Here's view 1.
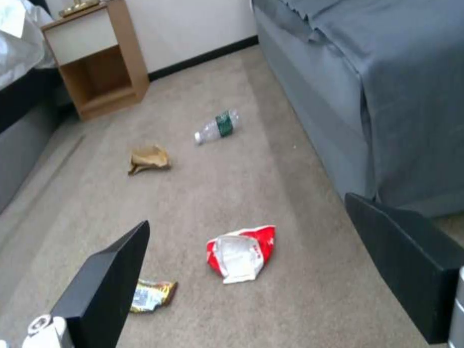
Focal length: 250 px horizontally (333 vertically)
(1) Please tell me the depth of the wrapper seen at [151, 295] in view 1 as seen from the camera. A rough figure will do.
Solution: Approximately 518 millimetres.
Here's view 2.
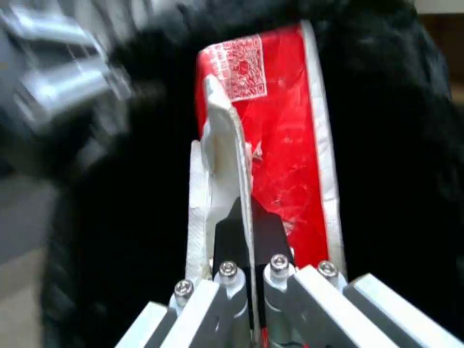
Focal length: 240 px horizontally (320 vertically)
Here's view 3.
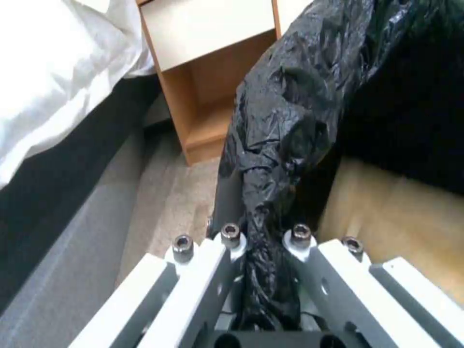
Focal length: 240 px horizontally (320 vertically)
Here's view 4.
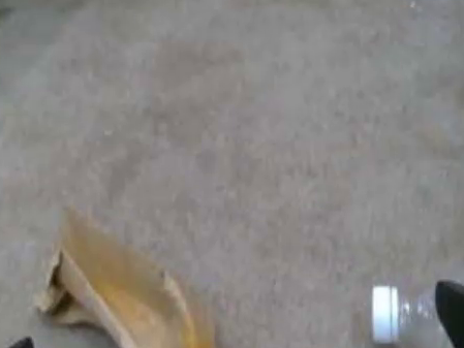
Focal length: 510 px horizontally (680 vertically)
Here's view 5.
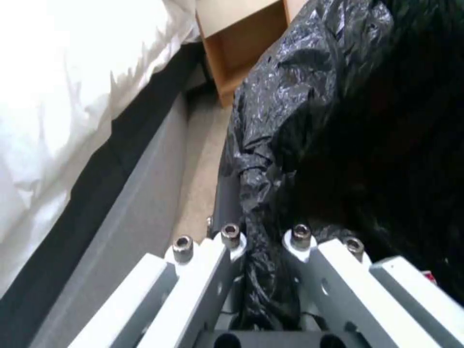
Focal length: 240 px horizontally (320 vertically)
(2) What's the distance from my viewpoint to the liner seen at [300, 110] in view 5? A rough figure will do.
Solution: Looks like 116 millimetres.
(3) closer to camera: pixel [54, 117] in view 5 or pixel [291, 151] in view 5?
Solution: Should be pixel [291, 151] in view 5.
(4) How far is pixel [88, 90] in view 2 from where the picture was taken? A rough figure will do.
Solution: Around 122 millimetres.
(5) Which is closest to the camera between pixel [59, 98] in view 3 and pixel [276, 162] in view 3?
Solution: It looks like pixel [276, 162] in view 3 is nearer.
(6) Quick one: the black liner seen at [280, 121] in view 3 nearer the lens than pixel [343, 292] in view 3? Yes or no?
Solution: No
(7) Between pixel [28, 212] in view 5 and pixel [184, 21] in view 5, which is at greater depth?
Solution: That's pixel [184, 21] in view 5.
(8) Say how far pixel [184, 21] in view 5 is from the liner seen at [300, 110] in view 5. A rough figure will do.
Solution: Looks like 931 millimetres.
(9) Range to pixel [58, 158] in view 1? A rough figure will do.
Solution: Close to 1209 millimetres.
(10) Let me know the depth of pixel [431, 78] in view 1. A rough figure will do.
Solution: 315 millimetres.
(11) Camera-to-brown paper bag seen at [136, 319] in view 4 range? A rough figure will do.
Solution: Somewhere near 355 millimetres.
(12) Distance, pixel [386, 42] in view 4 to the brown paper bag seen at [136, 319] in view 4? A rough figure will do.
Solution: Looks like 475 millimetres.
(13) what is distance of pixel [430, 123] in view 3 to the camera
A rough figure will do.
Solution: Somewhere near 177 millimetres.
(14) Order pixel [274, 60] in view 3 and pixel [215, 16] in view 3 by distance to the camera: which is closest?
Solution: Pretty sure it's pixel [274, 60] in view 3.
